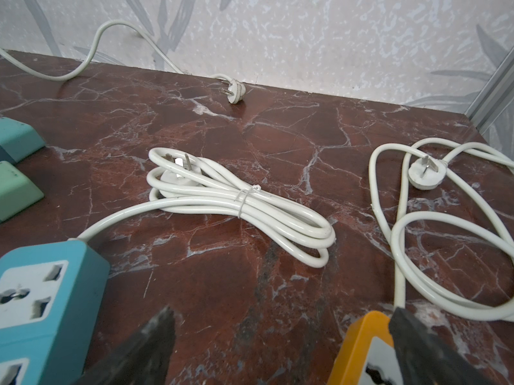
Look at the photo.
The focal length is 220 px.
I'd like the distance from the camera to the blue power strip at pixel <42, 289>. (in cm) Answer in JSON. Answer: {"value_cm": 12.8}
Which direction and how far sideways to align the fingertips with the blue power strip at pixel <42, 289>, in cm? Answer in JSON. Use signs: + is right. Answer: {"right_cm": -14.2}
